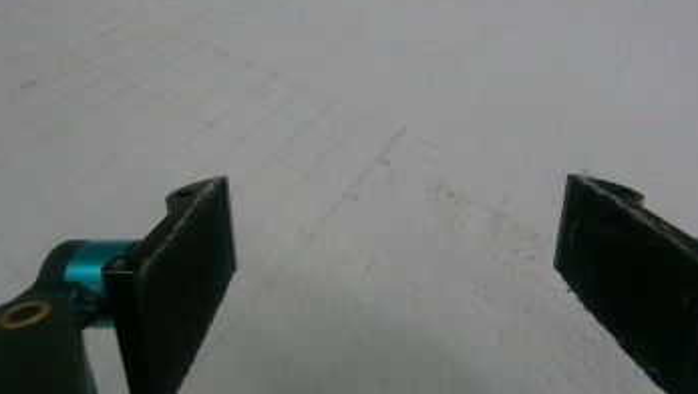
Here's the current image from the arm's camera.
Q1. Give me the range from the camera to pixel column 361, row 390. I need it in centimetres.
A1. It's 12.9 centimetres away.

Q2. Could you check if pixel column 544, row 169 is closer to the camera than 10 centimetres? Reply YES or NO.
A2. NO.

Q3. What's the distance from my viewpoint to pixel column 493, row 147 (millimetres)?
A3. About 194 millimetres from the camera.

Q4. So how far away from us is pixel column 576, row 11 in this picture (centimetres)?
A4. It's roughly 27.4 centimetres from the lens.

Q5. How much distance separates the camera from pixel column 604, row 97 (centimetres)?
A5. Roughly 21.7 centimetres.

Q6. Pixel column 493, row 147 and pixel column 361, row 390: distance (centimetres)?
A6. That's roughly 11.9 centimetres.

